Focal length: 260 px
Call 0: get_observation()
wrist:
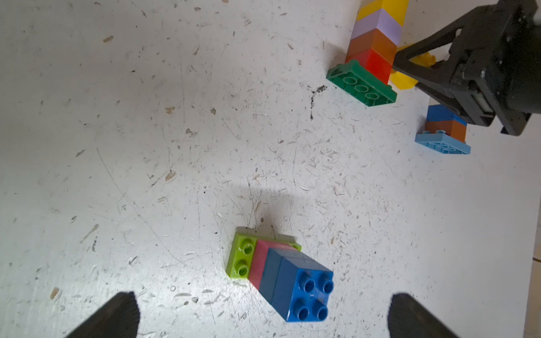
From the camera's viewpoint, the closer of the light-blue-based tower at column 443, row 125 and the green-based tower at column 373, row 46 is the green-based tower.
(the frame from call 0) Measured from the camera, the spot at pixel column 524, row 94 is 0.20 meters away.
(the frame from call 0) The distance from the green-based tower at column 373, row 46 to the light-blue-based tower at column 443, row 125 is 0.15 meters.
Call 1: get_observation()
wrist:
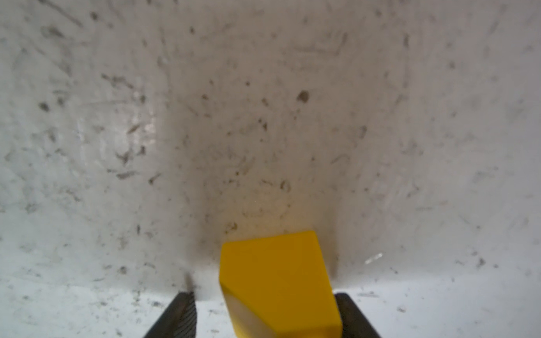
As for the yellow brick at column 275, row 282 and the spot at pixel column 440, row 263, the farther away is the spot at pixel column 440, row 263.
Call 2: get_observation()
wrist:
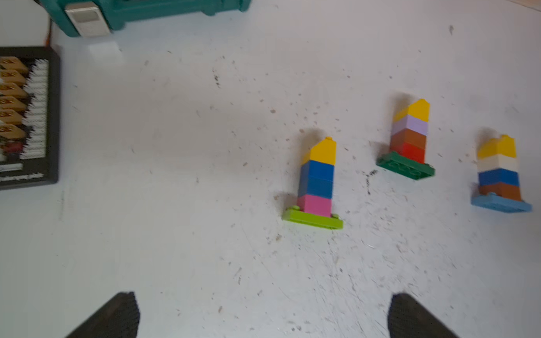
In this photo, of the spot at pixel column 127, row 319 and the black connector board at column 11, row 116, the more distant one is the black connector board at column 11, row 116.
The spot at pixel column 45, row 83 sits 0.27 meters from the camera.
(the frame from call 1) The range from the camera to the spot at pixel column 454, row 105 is 0.07 meters.
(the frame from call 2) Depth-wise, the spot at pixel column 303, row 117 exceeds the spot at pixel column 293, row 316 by 0.06 meters.
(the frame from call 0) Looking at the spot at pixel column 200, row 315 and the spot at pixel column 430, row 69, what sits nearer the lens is the spot at pixel column 200, row 315.
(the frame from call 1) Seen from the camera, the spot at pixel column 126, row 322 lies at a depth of 0.10 meters.
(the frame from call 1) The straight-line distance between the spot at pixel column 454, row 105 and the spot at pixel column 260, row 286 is 0.07 meters.
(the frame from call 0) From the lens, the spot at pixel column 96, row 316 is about 0.08 meters away.
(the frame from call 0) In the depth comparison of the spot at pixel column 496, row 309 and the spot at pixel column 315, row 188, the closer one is the spot at pixel column 315, row 188.
